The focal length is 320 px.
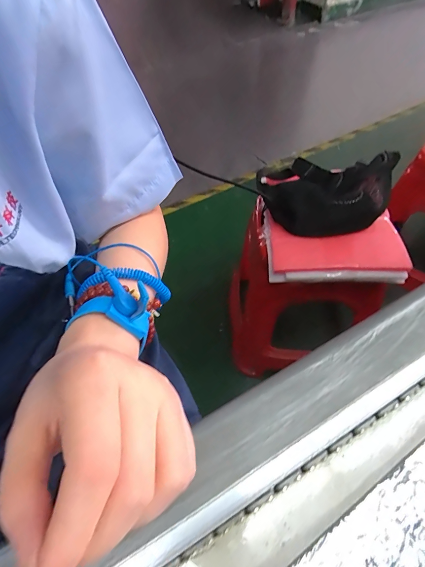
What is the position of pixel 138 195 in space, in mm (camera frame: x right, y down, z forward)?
(-67, -80, 290)

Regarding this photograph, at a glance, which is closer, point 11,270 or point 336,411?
point 336,411

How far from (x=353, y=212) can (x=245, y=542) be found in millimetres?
540

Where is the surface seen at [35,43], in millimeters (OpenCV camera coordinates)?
(-88, -120, 160)

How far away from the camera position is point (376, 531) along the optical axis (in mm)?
237

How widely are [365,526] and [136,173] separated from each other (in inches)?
12.98

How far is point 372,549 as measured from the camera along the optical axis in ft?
0.756

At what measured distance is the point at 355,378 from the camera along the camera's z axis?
7.62 inches

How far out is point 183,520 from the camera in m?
0.159

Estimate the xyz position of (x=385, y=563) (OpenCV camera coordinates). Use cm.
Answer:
(12.2, 19.7, 22.5)

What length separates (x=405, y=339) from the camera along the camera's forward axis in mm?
208

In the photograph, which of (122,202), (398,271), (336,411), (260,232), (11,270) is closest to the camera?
(336,411)

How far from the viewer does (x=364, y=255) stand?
23.66 inches

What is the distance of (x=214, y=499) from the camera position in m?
0.163

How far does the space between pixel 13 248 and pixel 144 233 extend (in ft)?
0.408

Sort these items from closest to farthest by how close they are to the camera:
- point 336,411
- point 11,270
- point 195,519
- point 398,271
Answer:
point 195,519 → point 336,411 → point 11,270 → point 398,271

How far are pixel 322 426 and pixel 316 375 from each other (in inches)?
1.14

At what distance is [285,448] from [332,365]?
5.7 cm

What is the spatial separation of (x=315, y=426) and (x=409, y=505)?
0.470ft

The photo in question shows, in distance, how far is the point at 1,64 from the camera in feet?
0.532

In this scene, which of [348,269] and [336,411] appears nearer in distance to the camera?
[336,411]

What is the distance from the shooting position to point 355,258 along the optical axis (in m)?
0.606

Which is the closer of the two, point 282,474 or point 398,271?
point 282,474
